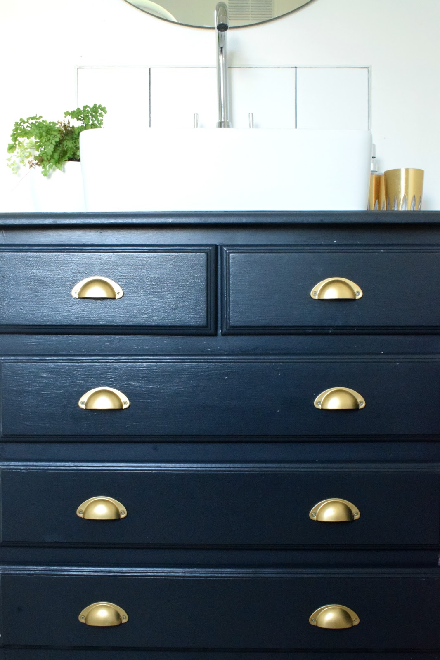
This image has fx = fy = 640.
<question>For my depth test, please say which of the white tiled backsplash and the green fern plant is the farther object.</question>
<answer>white tiled backsplash</answer>
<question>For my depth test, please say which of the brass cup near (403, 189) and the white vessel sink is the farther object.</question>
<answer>brass cup</answer>
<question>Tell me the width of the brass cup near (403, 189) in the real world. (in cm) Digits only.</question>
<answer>6.6</answer>
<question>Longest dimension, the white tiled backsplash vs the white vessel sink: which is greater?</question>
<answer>white tiled backsplash</answer>
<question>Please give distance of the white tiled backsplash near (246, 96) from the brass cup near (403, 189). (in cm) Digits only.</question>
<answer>36.9</answer>
